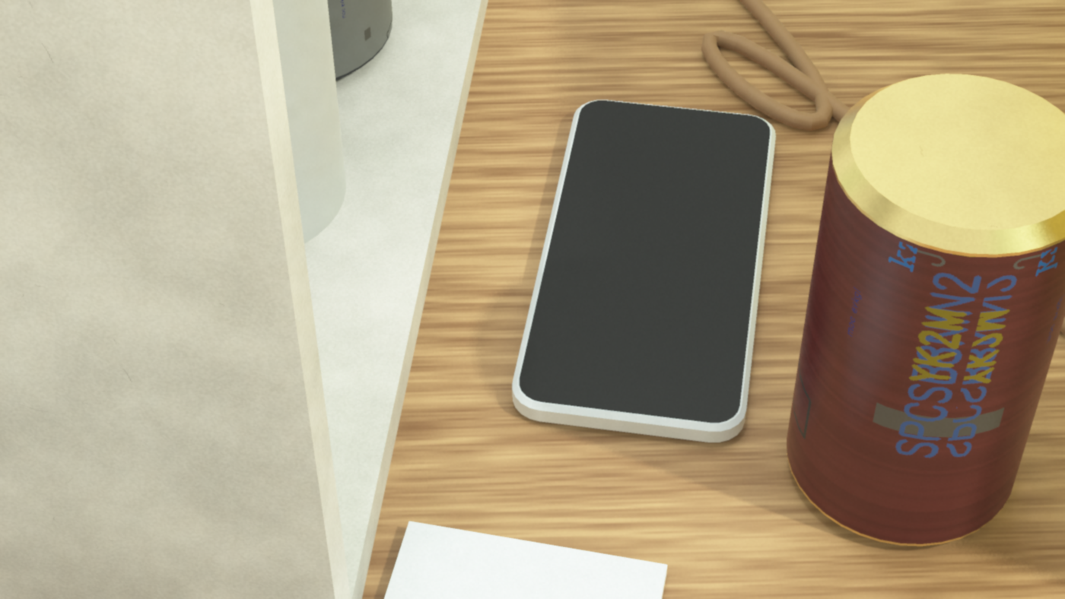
### Of the two, the phone @ (650, 274) and the can @ (930, 307), which one is farther back? Tell me briefly.
The phone, by depth.

### Need depth of the point at (984, 275) from the camera. Tell me briefly.
Maybe 0.424 m.

### Checking: how far is the point at (116, 483) from my camera right now? Tell me briefly.
0.424 m from the camera.

### how far apart the can @ (930, 307) and the point at (554, 242)
Tell me briefly.
About 0.172 m apart.

### In this picture, how far from the camera is the point at (841, 248)? Tell me briefly.
Looks like 0.445 m.

### between the point at (958, 369) and the point at (783, 264) which is further from camera
Tell me briefly.
the point at (783, 264)

### is the point at (893, 269) behind the point at (554, 242) depth-wise
Write 1 for yes and 0 for no.
0

